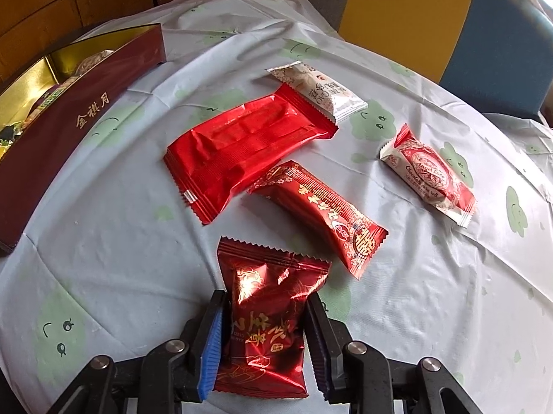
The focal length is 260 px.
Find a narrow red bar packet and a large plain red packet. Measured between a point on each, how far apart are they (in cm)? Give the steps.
Narrow red bar packet: at (324, 216), depth: about 13.1 cm
Large plain red packet: at (246, 150), depth: about 14.9 cm
Gap in the image plane: about 5.9 cm
Depth gap = 14.9 - 13.1 = 1.8 cm
Distance = sqrt(gap in the image plane^2 + depth gap^2) = sqrt(5.9^2 + 1.8^2) = 6.2 cm
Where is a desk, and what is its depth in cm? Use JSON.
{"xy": [109, 258], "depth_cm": 12.7}
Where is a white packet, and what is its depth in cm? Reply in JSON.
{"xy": [320, 92], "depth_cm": 18.5}
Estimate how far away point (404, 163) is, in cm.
16.5
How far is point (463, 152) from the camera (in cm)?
19.5
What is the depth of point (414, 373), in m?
0.07
